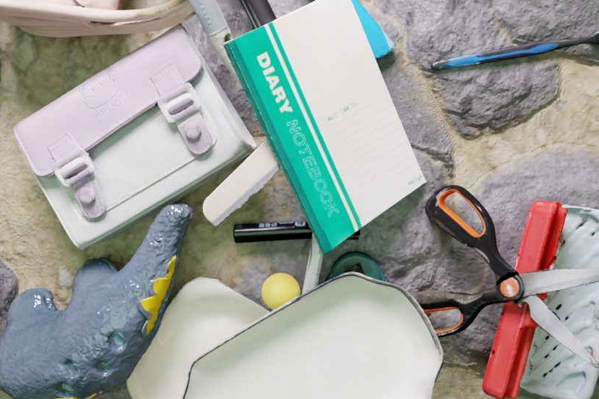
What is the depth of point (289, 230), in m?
0.690
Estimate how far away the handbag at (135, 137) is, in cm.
65.8
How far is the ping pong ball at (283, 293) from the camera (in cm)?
69.8
